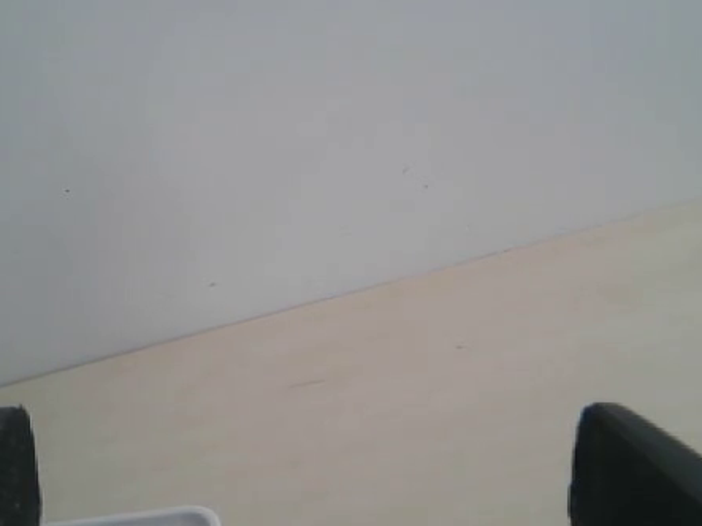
What's the distance to the spot at <625, 452> from the camera position?
1) 2.3 inches 2) 14.1 inches 3) 7.7 inches 4) 4.2 inches
4
Determine whether the spot at <428, 51> or the spot at <526, 384> is closer to the camera.
1) the spot at <428, 51> 2) the spot at <526, 384>
2
How far is the spot at <400, 401> from me, looking through this camera?
1) 21.5 inches 2) 11.2 inches 3) 3.1 inches 4) 5.9 inches
1
